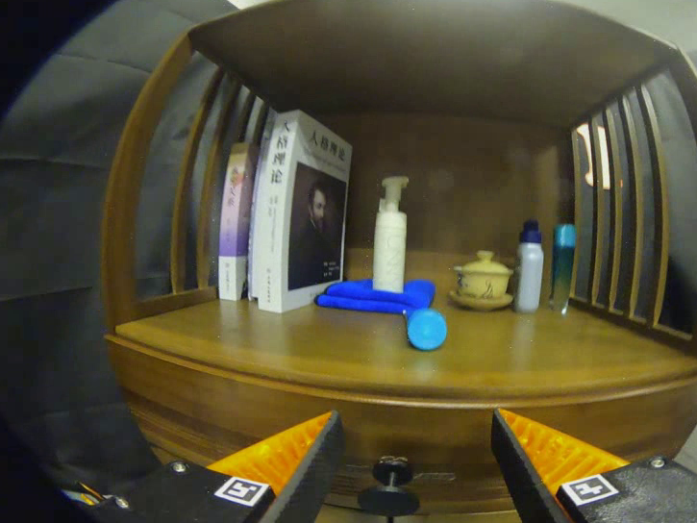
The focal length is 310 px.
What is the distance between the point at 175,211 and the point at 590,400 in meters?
0.426

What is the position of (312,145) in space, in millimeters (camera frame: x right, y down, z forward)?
(-50, -163, 366)

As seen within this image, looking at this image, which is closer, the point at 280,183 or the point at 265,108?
the point at 280,183

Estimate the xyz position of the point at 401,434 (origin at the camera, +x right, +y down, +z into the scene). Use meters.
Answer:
(0.025, 0.113, 0.154)

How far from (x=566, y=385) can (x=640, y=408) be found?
0.069 metres

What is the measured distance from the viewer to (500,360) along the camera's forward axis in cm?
20.1

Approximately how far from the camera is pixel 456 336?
10.35 inches

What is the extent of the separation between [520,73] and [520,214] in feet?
0.893

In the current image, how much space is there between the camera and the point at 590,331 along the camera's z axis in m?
0.250

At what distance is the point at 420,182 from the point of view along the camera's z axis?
0.500 meters

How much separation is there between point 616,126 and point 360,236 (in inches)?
17.98

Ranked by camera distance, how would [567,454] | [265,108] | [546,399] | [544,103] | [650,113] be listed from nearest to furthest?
[567,454]
[546,399]
[650,113]
[544,103]
[265,108]

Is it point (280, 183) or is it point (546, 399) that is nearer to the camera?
point (546, 399)

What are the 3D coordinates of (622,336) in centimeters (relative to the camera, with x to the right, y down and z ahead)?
(27.4, 8.4, 22.2)

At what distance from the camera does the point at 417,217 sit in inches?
19.79

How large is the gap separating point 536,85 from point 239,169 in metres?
0.419

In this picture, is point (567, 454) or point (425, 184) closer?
point (567, 454)

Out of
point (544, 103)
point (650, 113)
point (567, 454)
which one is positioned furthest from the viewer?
point (544, 103)

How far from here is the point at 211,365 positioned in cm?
19.6

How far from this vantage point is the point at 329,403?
16.5cm

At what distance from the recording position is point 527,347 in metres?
0.222

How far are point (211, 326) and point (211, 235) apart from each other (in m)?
0.159

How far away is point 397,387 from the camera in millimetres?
167
